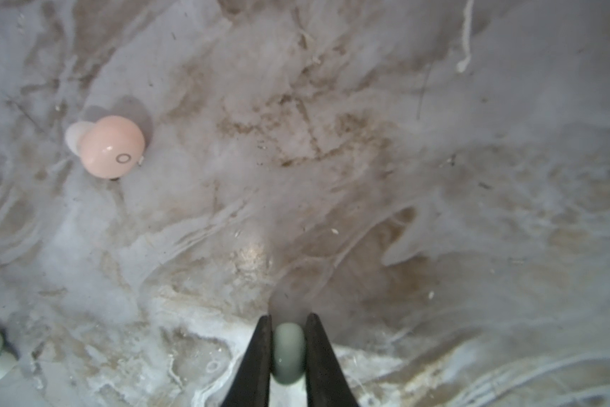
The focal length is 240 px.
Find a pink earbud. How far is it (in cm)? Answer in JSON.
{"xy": [108, 143], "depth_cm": 7.6}
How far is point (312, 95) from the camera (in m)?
0.075
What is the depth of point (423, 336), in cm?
8.9
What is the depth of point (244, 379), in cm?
6.3
